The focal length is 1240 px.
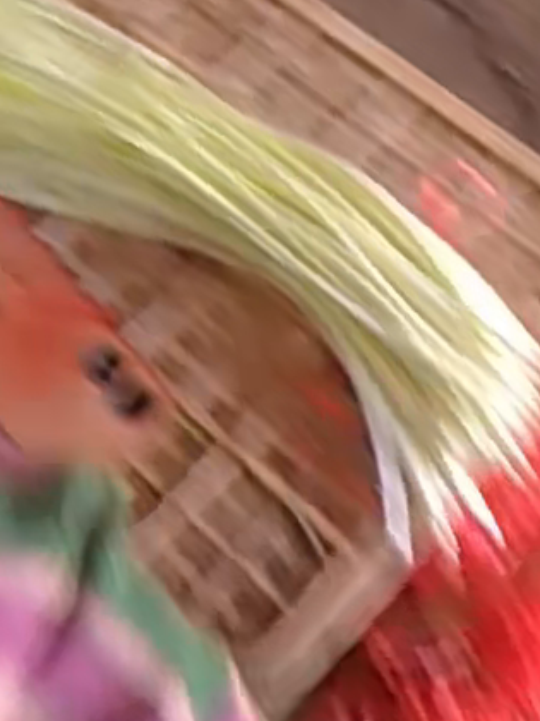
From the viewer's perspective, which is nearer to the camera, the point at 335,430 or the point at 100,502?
the point at 100,502

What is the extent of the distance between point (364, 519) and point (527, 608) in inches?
9.30

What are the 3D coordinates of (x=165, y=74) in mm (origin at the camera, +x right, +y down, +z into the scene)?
(-55, -152, 647)

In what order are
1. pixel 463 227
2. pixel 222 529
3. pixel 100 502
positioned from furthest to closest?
pixel 463 227 → pixel 222 529 → pixel 100 502

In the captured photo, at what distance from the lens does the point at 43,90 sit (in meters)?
0.614

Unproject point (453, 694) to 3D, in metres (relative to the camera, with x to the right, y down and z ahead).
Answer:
(0.106, 0.195, 0.765)

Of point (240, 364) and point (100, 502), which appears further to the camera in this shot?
point (240, 364)

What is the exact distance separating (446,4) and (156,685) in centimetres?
86.8

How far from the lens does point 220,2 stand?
705 millimetres

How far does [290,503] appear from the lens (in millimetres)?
586

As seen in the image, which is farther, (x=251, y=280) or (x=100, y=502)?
(x=251, y=280)

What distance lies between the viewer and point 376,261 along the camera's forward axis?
60.4 centimetres

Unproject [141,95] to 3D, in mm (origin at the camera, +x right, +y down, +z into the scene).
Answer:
(-66, -137, 627)

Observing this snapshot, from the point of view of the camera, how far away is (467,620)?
30.56 inches

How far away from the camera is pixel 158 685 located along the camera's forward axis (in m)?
0.286

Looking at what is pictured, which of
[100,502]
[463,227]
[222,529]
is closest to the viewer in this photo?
[100,502]

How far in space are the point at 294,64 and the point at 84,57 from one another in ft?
0.417

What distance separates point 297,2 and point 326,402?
0.801ft

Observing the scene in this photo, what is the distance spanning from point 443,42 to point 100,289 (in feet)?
1.760

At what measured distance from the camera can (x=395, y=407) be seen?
607 mm

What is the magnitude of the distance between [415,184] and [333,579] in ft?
0.748

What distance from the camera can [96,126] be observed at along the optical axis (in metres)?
0.611

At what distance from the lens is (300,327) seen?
0.615 metres
